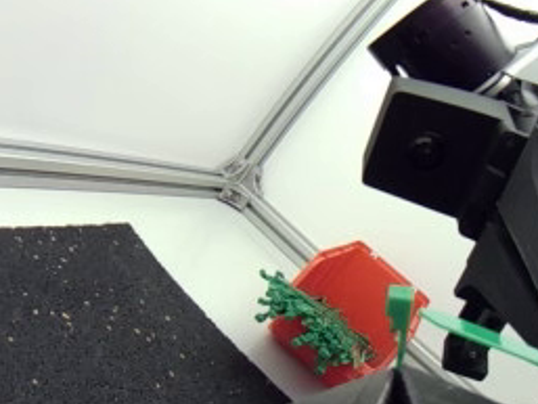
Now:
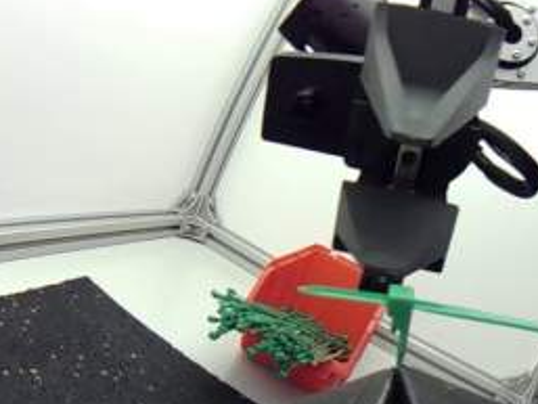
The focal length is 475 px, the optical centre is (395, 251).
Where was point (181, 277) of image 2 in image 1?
[217, 243]
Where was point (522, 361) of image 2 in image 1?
[527, 395]
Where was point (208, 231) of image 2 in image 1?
[248, 200]
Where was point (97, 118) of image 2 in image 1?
[170, 65]
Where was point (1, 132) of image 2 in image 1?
[72, 57]
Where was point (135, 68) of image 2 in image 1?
[220, 23]
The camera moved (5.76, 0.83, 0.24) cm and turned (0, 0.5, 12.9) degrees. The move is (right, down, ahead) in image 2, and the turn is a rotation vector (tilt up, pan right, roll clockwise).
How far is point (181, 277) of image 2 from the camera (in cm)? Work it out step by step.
Match in image 1: (217, 243)
Lens distortion: too large to triangulate
Depth by eye ≈ 66.8 cm
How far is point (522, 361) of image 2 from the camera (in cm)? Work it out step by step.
Match in image 1: (527, 395)
Lens distortion: too large to triangulate
Depth by eye ≈ 80.2 cm
